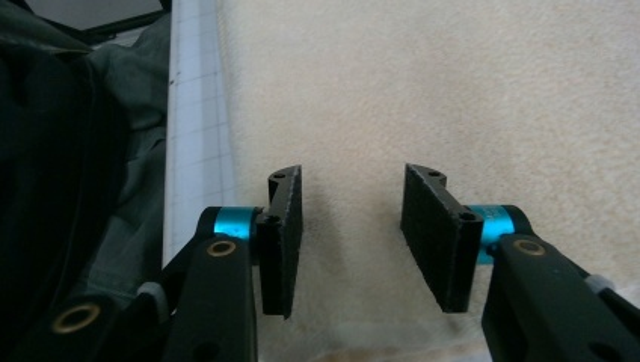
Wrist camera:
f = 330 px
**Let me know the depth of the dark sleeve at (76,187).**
Its depth is about 9.2 inches.

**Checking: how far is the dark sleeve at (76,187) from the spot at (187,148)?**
Roughly 5.2 inches.

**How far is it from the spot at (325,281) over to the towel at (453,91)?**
Best guess: 4.1 inches.

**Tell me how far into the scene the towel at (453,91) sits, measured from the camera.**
Estimated at 6.0 inches.

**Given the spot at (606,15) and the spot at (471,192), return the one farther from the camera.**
The spot at (606,15) is farther.

